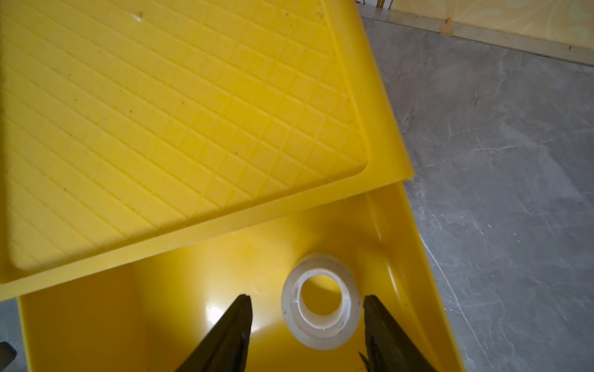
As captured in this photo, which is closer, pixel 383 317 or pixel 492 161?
pixel 383 317

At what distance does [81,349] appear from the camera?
0.378ft

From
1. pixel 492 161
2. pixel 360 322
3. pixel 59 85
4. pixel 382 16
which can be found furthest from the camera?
pixel 382 16

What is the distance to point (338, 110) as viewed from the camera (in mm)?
78

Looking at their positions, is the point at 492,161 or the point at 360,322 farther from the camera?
the point at 492,161

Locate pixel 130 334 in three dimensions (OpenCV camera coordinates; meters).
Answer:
(-0.115, 0.091, 0.139)

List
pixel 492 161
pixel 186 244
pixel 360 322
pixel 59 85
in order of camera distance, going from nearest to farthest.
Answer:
pixel 186 244 → pixel 59 85 → pixel 360 322 → pixel 492 161

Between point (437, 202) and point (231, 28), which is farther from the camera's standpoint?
point (437, 202)

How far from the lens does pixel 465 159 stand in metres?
0.277

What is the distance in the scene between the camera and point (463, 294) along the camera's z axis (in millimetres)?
261

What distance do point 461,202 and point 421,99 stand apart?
0.463 feet

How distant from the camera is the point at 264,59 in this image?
0.278ft

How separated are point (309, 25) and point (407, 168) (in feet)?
0.211

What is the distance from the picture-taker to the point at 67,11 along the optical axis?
0.099 metres

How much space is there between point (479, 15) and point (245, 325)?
44.1 centimetres

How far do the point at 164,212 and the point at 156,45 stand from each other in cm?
6.9

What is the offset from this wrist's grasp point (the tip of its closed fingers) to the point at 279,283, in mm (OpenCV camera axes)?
(-17, 10, 45)

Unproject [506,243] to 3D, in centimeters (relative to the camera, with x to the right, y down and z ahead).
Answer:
(25.5, 6.6, 26.1)

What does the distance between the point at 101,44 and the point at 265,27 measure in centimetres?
7.7

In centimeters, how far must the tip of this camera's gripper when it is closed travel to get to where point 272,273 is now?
5.1

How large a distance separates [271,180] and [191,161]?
0.113 feet

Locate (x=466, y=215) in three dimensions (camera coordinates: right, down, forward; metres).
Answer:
(0.211, 0.035, 0.270)

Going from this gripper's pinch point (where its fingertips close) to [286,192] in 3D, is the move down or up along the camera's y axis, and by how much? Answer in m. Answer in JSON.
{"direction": "up", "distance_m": 0.049}

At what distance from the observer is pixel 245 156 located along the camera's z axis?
0.081 metres

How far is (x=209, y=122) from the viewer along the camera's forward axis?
0.085 meters

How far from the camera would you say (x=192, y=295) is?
14.7 centimetres

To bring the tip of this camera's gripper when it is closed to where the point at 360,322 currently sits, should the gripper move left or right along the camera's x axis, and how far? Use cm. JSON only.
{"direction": "right", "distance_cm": 3.6}
